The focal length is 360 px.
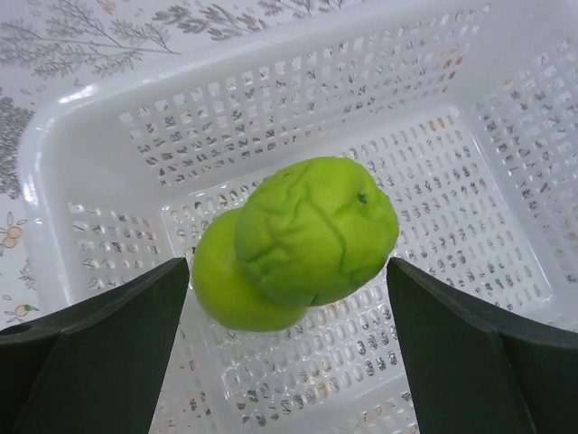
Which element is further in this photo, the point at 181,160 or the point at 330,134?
the point at 330,134

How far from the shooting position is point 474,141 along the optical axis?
1.002 feet

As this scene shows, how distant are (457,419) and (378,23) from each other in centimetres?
20.6

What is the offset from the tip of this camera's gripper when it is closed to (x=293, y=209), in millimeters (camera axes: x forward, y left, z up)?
(-24, -3, 23)

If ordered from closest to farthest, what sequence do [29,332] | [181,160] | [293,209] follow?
[29,332] < [293,209] < [181,160]

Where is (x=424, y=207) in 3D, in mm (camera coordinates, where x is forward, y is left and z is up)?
(290, -110, 11)

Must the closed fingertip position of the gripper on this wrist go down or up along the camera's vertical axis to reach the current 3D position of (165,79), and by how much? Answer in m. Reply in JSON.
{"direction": "up", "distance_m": 0.094}

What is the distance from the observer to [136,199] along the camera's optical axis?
0.24 m

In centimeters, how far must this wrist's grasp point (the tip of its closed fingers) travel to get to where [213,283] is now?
4.0

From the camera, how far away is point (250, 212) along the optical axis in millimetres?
137

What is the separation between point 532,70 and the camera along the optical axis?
25.2 cm

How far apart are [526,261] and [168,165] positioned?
0.29 m

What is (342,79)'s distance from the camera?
23.9 cm

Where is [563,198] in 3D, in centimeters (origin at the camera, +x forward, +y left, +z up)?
(26.3, -20.5, 1.7)

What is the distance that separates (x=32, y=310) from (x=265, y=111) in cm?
21.8

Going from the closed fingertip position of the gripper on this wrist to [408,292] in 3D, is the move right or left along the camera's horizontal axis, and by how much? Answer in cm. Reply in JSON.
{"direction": "right", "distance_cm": 4.2}

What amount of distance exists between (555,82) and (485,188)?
90mm

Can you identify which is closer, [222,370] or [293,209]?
[293,209]

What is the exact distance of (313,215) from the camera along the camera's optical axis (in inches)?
4.82

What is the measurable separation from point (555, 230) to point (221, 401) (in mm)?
285

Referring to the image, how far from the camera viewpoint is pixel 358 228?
0.407ft

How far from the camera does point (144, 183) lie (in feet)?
0.80

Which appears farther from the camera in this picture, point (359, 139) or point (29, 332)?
point (359, 139)

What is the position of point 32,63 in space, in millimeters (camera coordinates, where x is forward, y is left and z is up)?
(293, 215, 131)

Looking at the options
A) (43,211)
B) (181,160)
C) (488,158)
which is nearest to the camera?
(43,211)

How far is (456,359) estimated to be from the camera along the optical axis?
0.09 meters

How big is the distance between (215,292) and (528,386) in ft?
0.43
